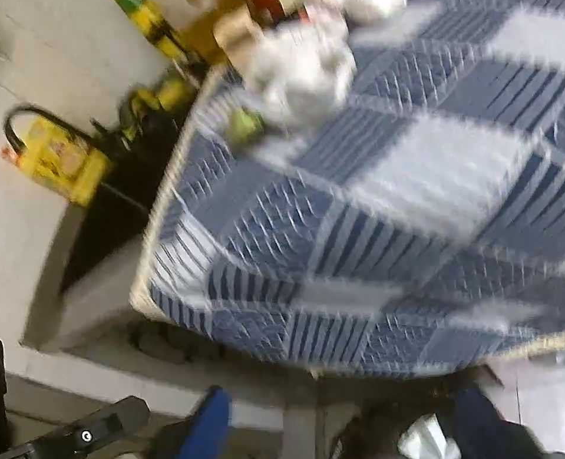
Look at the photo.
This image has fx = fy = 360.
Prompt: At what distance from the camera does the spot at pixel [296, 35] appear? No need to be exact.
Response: 0.29 m

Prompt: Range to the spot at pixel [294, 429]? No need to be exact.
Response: 1.07 m

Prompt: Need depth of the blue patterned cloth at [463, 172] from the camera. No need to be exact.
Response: 0.17 m

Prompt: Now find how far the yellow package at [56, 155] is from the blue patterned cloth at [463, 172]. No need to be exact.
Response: 0.84 m

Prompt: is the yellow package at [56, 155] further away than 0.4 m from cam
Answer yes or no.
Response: Yes

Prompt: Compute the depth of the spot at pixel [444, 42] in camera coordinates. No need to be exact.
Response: 0.23 m

